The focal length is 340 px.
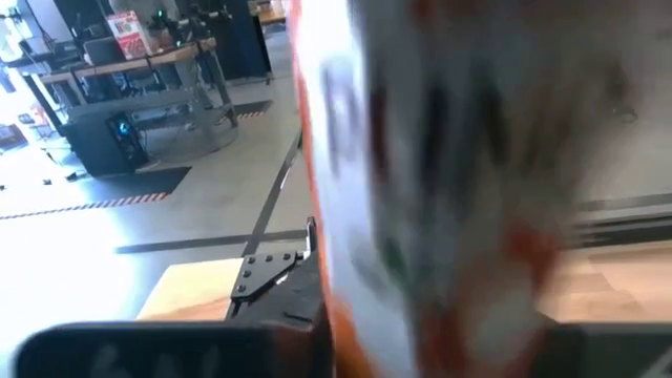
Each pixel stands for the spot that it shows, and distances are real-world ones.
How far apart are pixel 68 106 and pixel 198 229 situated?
2227 millimetres

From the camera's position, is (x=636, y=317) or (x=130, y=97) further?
(x=130, y=97)

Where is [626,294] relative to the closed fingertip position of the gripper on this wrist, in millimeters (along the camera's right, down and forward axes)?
(244, 71, 187)

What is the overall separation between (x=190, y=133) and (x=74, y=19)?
1424 millimetres

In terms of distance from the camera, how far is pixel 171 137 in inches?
145.50

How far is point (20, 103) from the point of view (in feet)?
11.063

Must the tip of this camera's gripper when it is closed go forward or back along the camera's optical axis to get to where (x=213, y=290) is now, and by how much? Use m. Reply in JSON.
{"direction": "forward", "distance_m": 0.273}

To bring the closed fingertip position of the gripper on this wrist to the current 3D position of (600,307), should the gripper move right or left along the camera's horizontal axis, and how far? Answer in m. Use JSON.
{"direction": "right", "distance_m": 0.215}

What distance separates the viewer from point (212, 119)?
339.2 cm

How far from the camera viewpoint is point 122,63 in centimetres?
279.4

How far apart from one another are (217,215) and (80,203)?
4.778 feet

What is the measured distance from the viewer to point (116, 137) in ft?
10.039

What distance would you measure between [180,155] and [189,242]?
1475mm

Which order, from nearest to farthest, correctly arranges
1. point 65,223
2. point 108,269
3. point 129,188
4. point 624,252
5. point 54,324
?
point 624,252 < point 54,324 < point 108,269 < point 65,223 < point 129,188

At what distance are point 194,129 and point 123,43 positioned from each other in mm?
1108

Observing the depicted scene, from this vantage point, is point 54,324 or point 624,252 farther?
point 54,324

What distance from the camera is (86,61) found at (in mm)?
2985

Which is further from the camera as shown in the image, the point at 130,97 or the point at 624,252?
the point at 130,97

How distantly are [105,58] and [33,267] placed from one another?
1740mm

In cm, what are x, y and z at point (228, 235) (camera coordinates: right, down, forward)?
(-65.7, 25.8, 201.8)

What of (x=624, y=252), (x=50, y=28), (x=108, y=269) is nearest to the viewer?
(x=624, y=252)

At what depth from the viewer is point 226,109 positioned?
3.579 m

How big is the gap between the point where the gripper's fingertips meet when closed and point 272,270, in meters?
0.266

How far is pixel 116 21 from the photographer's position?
272.6cm

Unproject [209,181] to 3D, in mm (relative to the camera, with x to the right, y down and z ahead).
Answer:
(-1029, -88, 2695)

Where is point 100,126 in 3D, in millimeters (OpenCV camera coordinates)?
(-2112, -581, 2978)

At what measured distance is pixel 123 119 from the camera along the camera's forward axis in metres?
3.139
